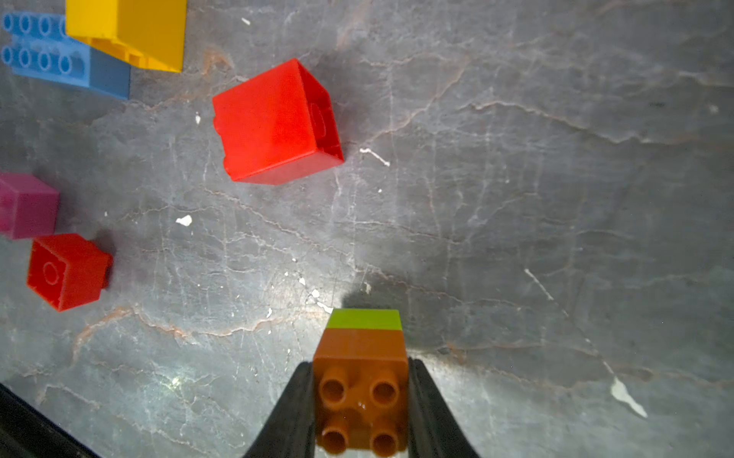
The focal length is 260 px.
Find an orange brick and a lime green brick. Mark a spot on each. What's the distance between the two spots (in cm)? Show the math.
Orange brick: pixel (361, 396), depth ≈ 8.2 cm
Lime green brick: pixel (365, 321), depth ≈ 10.7 cm
Gap in the image plane ≈ 1.4 cm
Depth gap = 10.7 - 8.2 = 2.5 cm
Total distance = √(gap in the image plane² + depth gap²) = √(1.4² + 2.5²) = 2.9 cm
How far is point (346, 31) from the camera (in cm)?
11.5
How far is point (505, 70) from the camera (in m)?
0.100
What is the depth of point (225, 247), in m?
0.144
